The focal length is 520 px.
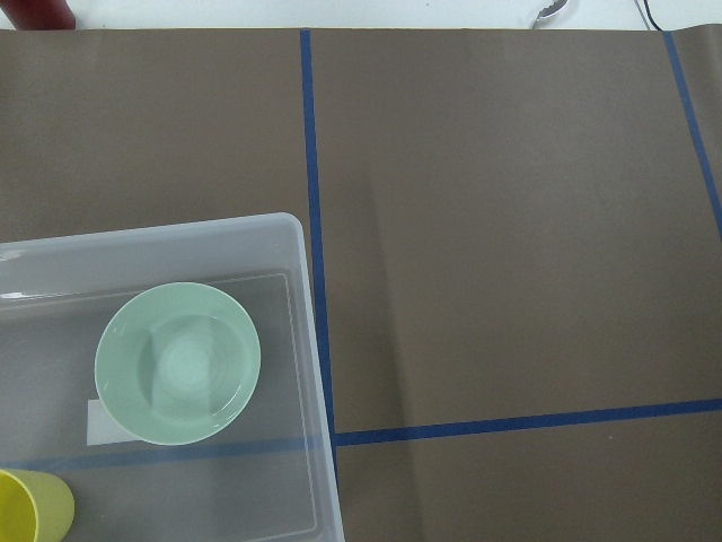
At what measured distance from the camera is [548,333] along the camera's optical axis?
470 mm

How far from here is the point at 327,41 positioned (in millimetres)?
532

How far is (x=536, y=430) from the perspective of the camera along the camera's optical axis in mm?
446

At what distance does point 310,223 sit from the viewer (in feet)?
1.57

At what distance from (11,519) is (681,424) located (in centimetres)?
54.8

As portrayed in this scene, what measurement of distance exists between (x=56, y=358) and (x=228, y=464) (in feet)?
0.54

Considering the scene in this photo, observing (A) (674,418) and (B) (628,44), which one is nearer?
(A) (674,418)

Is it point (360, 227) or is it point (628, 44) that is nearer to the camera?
point (360, 227)

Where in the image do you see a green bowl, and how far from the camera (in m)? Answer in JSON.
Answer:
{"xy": [178, 364], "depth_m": 0.432}

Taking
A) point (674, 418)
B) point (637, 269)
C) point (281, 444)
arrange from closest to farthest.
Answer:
point (281, 444) → point (674, 418) → point (637, 269)

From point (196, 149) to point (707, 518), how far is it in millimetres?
550

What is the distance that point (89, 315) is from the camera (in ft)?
1.43

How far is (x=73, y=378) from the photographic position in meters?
0.42

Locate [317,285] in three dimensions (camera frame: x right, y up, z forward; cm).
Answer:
(-3.9, -1.0, 46.2)

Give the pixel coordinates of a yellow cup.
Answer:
(33,509)

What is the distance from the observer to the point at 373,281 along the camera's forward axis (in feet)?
1.53

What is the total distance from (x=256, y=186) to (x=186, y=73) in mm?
136

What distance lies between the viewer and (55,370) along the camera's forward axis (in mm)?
423

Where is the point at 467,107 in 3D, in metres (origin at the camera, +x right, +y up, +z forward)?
(0.106, 0.167, 0.526)
